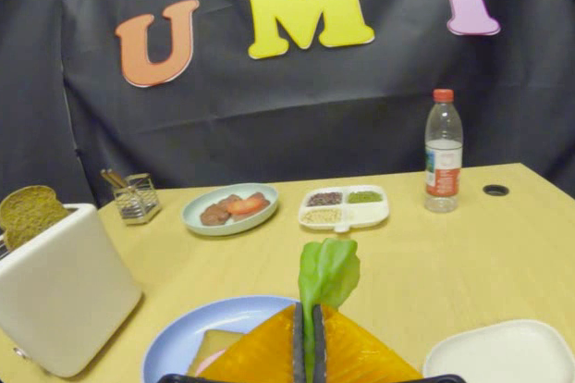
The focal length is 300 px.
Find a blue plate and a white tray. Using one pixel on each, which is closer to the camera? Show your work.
Blue plate: at (237, 313), depth ≈ 29.3 cm
White tray: at (369, 214), depth ≈ 51.4 cm
Compare the depths: 29.3 < 51.4
Closer to the camera: blue plate
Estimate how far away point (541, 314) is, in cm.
22.5
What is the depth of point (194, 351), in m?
0.238
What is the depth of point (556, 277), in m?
0.269
